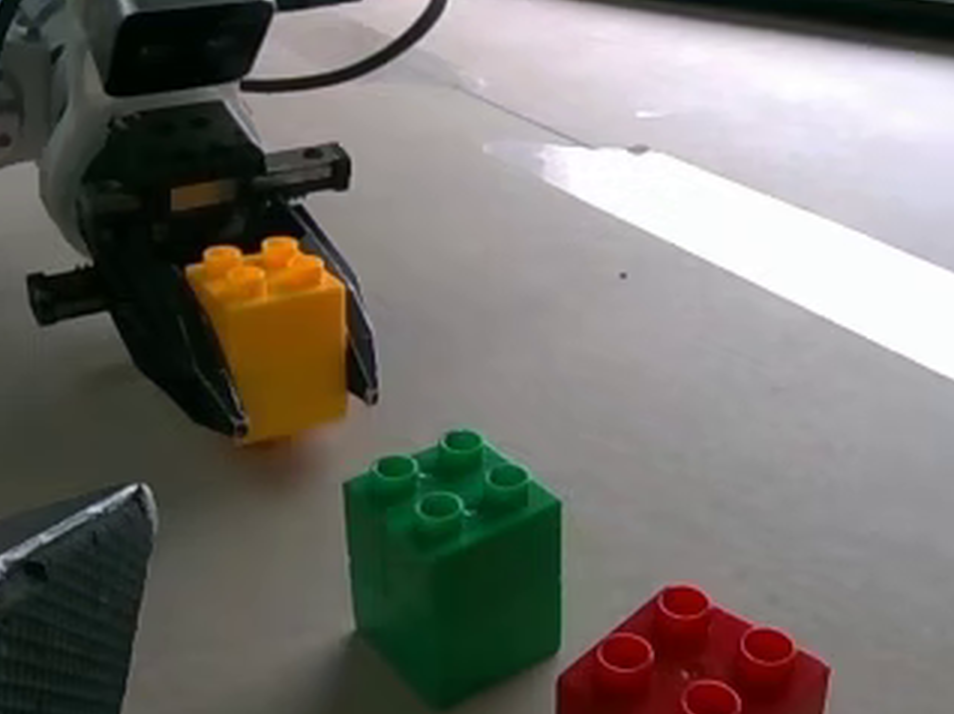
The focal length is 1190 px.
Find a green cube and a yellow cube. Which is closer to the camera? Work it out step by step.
Green cube: at (454, 529), depth ≈ 21.8 cm
Yellow cube: at (274, 304), depth ≈ 28.2 cm
Compare the depths: 21.8 < 28.2
Closer: green cube
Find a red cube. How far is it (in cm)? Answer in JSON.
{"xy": [694, 709], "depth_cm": 17.8}
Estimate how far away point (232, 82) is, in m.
0.338
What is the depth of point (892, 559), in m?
0.262
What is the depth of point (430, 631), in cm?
22.1
